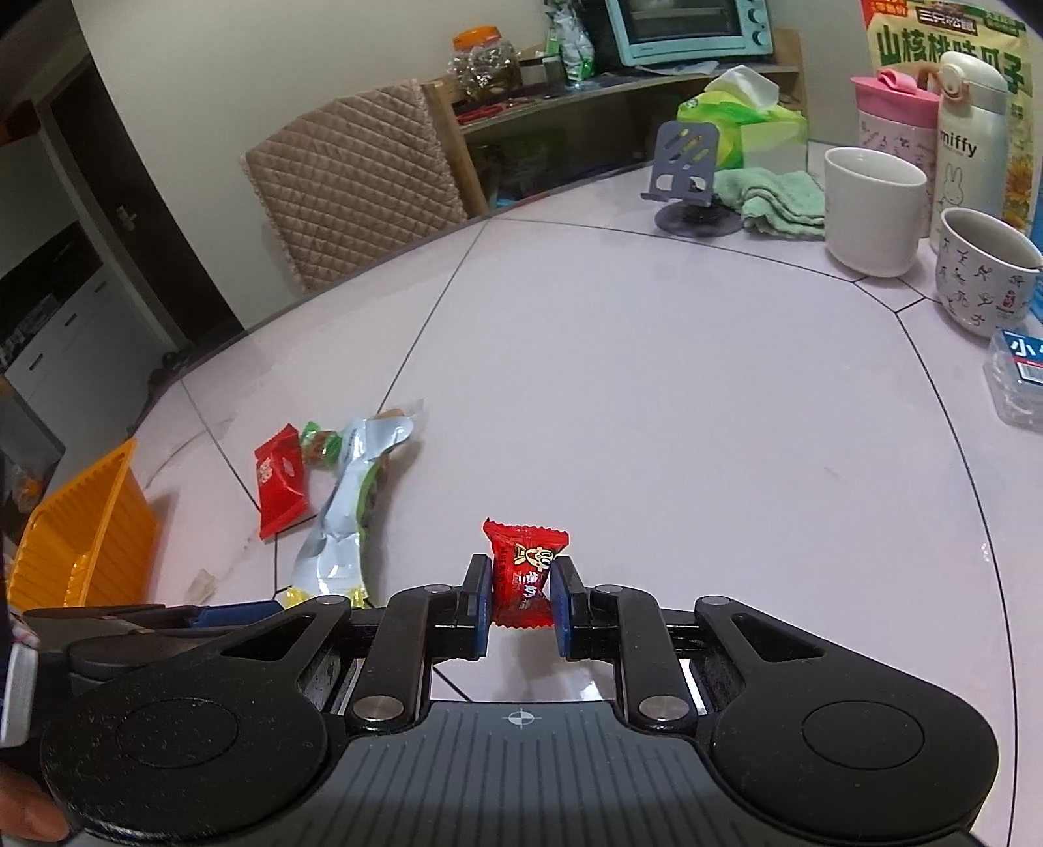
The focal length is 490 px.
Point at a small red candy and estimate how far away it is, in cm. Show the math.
Location: (525, 561)
Edge pixels: (513, 628), (527, 525)
Span in the image = sqrt((527 - 513)^2 + (628 - 525)^2) = 104 px
True span ≈ 3.2 cm
Depth = focal length * true span / span in the image = 490 * 3.2 / 104 = 15.1 cm
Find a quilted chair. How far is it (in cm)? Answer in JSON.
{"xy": [352, 196], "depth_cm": 94.5}
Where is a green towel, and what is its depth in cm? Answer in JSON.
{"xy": [776, 202], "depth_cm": 33.3}
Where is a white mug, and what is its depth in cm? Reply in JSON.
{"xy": [874, 209], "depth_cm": 24.2}
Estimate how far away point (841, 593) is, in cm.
17.0
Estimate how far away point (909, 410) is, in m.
0.21
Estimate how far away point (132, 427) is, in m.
2.02
